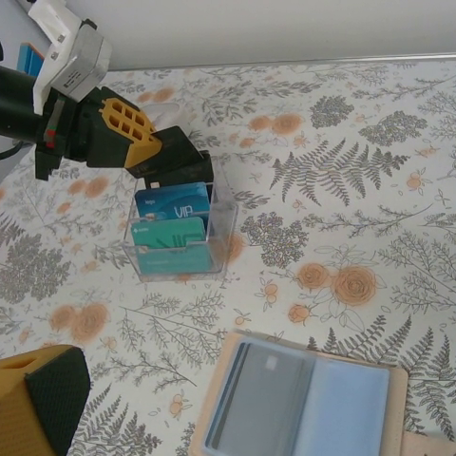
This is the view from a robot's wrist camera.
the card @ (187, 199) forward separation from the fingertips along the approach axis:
304 millimeters.
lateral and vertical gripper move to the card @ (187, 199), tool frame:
91 millimeters to the left, 79 millimeters down.
